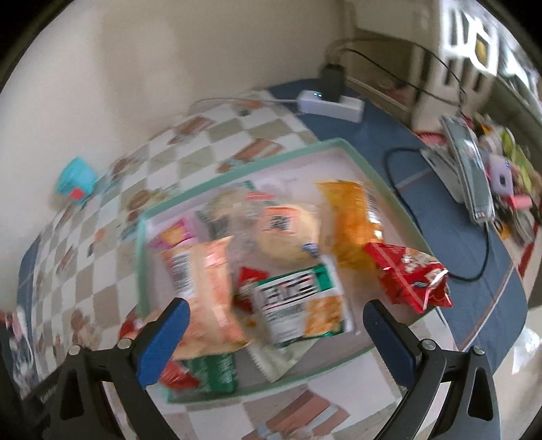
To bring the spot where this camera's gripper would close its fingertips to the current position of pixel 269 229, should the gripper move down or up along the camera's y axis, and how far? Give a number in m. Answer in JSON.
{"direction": "up", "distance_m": 0.044}

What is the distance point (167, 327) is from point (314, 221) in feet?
0.471

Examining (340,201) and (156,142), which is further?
(156,142)

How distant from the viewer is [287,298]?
5.89 inches

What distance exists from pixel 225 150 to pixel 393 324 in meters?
0.325

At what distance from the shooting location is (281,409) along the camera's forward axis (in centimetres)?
14.6

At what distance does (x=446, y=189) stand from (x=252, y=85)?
0.464 m

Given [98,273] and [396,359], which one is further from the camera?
[98,273]

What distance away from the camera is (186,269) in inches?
5.83

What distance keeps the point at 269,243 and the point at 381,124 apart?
0.318 meters

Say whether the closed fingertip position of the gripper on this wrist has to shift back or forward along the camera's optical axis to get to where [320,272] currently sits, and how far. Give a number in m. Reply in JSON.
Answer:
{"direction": "forward", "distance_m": 0.021}

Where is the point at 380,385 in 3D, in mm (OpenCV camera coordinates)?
(100, 139, 142)

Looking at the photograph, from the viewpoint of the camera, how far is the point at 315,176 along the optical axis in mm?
259

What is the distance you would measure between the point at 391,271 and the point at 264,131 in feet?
0.961

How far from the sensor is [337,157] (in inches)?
10.49

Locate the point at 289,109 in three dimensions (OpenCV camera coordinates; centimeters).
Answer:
(2.9, -25.2, 35.0)

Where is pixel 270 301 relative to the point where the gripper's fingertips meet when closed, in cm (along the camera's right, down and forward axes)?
(-0.4, 1.1, 2.2)

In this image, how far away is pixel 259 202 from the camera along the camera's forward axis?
19.2cm

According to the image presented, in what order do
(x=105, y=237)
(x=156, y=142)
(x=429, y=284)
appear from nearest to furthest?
(x=429, y=284)
(x=105, y=237)
(x=156, y=142)

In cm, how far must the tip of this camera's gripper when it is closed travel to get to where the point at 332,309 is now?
4.4

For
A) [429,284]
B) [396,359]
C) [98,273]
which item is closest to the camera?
[396,359]

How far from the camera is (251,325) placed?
0.173 m

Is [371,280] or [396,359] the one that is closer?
[396,359]

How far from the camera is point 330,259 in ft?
0.516

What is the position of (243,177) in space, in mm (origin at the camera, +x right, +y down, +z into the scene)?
(-40, -77, 257)

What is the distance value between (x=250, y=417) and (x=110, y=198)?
1.420 ft

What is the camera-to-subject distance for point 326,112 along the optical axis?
12.66 inches
